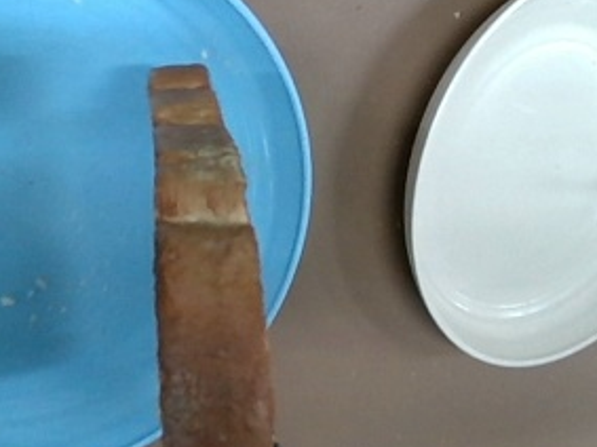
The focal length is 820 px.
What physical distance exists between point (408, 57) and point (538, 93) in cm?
7.7

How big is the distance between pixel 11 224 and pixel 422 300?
0.613 feet

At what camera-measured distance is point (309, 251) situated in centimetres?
36.0

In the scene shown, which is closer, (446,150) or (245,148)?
(245,148)

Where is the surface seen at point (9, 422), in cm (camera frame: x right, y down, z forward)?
(-10.6, 7.3, 29.9)

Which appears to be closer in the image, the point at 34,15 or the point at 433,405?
the point at 34,15

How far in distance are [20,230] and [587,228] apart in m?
0.30

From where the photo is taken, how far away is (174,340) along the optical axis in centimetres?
12.9

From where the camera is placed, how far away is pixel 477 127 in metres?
0.38

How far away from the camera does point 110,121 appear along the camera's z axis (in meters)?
0.28

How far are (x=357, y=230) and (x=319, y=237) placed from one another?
20 mm

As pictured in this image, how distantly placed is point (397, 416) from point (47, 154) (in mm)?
236

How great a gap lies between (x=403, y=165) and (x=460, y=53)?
0.06 metres

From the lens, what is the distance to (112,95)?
28.1cm

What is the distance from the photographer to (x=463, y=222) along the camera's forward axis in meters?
0.39

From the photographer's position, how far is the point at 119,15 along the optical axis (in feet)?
0.89

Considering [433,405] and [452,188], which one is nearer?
[452,188]

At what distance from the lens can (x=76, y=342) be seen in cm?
30.6

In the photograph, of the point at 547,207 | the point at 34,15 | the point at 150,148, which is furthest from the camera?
the point at 547,207

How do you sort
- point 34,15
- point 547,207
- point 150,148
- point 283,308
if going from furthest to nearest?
point 547,207
point 283,308
point 150,148
point 34,15

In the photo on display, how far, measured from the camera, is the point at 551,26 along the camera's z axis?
0.37 m

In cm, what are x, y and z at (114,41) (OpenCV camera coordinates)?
(-6.3, -6.2, 27.4)

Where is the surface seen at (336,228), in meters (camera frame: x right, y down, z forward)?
(0.017, 0.002, 0.364)
